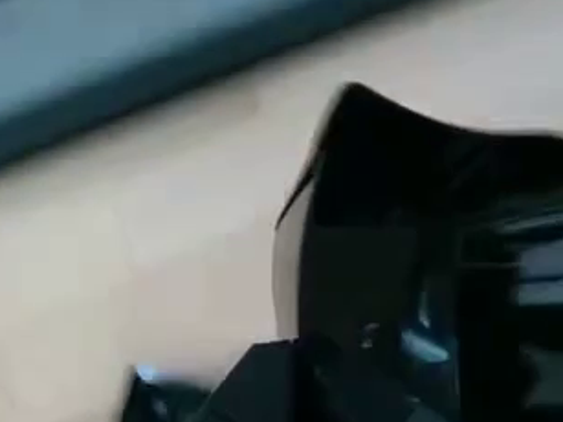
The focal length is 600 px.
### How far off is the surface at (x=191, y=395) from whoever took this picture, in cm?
21cm

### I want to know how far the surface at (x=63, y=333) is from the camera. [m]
0.22m

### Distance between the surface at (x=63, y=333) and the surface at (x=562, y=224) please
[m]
0.18m

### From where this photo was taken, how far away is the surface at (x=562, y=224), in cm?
14cm

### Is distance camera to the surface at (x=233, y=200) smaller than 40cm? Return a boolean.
True

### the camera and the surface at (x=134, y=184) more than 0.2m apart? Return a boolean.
True

